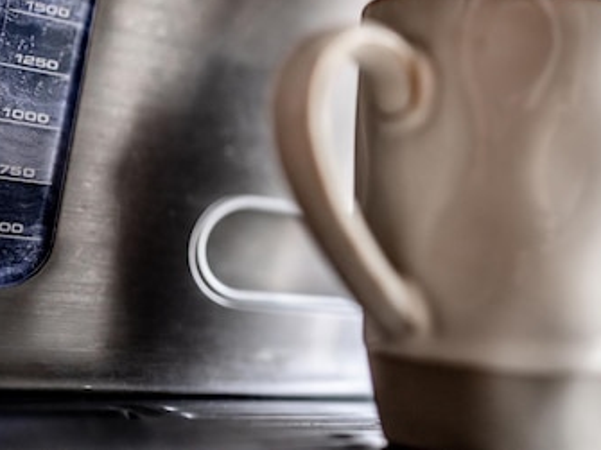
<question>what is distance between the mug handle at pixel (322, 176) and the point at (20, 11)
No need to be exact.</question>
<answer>11 cm</answer>
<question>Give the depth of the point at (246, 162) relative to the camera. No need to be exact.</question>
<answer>46 cm</answer>
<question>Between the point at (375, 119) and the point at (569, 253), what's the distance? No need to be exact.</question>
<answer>5 cm</answer>
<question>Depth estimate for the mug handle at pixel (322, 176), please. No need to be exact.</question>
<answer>36 cm</answer>
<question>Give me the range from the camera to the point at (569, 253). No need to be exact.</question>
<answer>39 cm</answer>
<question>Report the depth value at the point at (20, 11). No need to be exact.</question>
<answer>42 cm</answer>
